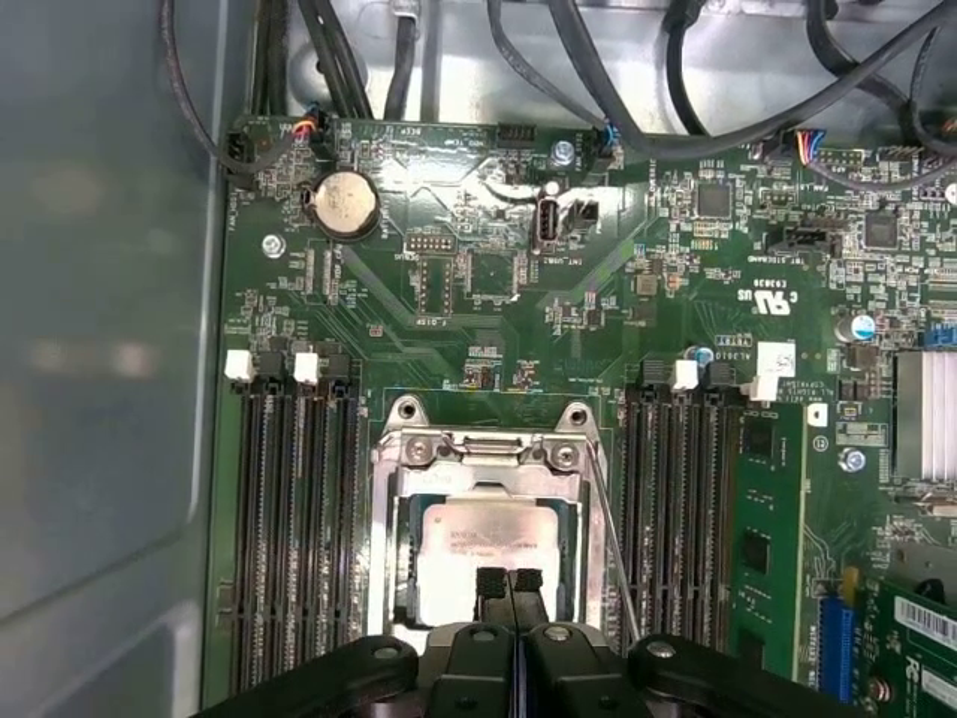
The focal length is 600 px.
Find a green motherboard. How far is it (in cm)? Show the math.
Position in the image: (725, 305)
Edges: (219, 412), (894, 412)
Span in pixels = 894 - 219 = 675 px
Physical span ≈ 22.3 cm
Distance from the camera = focal length × physical span / span in pixels = 600 × 22.3 / 675 = 19.8 cm
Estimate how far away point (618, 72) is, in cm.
21.3
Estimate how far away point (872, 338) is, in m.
0.198
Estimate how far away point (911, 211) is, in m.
0.200
